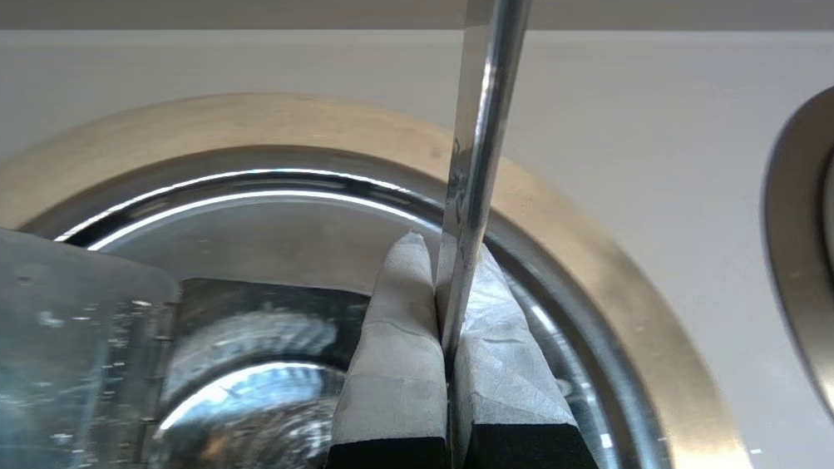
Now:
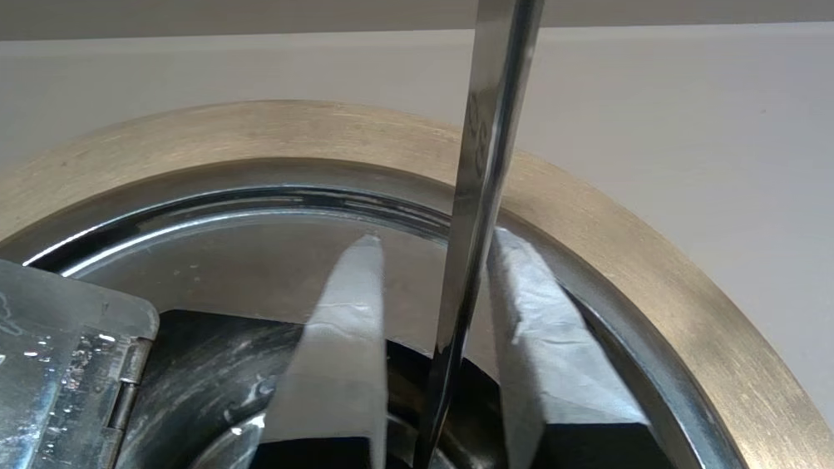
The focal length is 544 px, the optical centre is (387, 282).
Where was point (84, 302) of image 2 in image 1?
[118, 274]
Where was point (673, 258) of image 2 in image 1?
[589, 226]
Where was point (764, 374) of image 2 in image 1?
[654, 312]
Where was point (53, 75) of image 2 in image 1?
[41, 63]
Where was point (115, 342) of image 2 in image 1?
[149, 306]
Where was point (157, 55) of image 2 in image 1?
[140, 46]
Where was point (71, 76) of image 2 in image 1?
[59, 65]
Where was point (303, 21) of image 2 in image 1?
[275, 17]
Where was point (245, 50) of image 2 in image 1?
[222, 43]
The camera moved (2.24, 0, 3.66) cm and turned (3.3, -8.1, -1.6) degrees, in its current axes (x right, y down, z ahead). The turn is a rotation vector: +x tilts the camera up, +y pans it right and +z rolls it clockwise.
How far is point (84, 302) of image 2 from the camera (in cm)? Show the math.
Same point in image 1: (118, 274)
Lens distortion: small
Without the rotation = (118, 274) rotated by (-3.3, 8.1, 1.6) degrees = (208, 299)
Disparity in x = 208 - 84 = 124 px
Pixels from centre = 208 - 387 = -179 px
Depth = (focal length × move right - pixels from centre × move ahead) / disparity = (544 × 2.24 - (-179) × 3.66) / 124 = (1218.56 - (-655.14)) / 124 = 1873.7 / 124 = 15.1 cm
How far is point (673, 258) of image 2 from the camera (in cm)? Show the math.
Same point in image 1: (589, 226)
Lens distortion: small
Without the rotation = (589, 226) rotated by (-3.3, 8.1, 1.6) degrees = (682, 262)
Disparity in x = 682 - 673 = 9 px, too small to triangulate
Depth ≈ 17.5 cm
